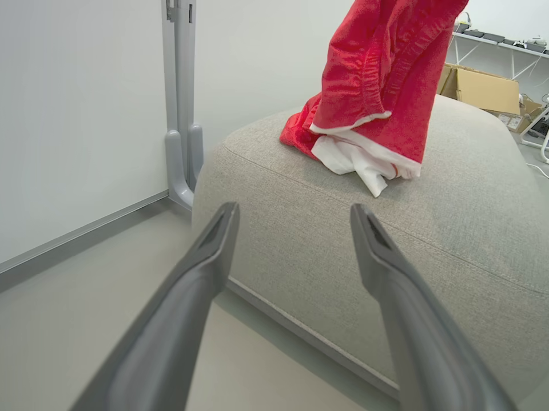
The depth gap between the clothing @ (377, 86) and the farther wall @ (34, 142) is 16.2 cm.
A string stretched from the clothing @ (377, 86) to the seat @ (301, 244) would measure 21.1 cm.
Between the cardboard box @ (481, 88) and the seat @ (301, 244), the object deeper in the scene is the cardboard box.
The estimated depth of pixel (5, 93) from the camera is 38.6 cm.
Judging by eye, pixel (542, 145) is 220.1 cm from the camera.
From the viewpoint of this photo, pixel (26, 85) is 40.1 cm away.
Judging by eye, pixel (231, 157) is 42.8 cm from the camera.
